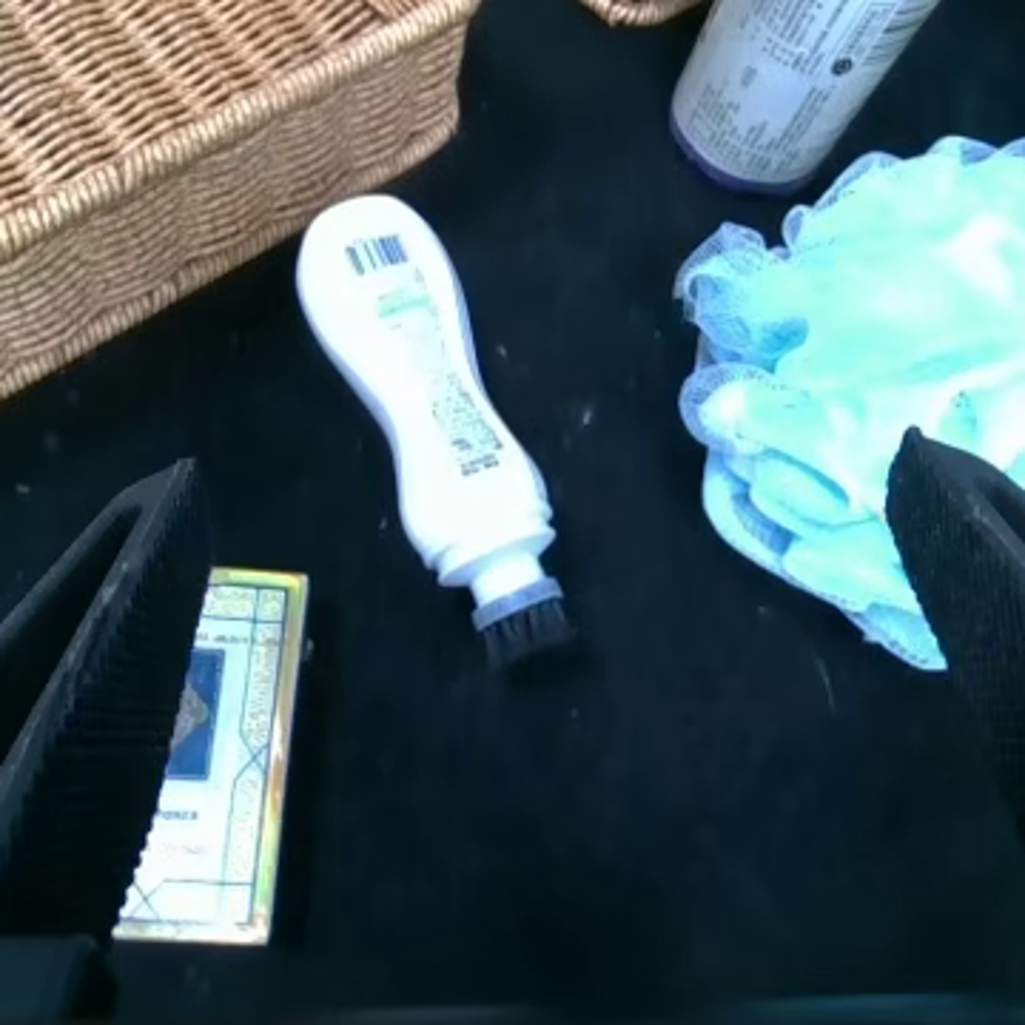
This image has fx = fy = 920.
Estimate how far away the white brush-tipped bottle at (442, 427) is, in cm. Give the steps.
Real size ≈ 14.8 cm
Edge pixels: (339, 203), (544, 648)
Size in pixels = √((544 − 339)² + (648 − 203)²) = 490 px
Depth = focal length × real size ÷ size in pixels = 920 × 14.8 ÷ 490 = 27.8 cm
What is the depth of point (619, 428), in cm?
30.9
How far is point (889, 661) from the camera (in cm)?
29.4
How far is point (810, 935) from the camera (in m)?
0.26
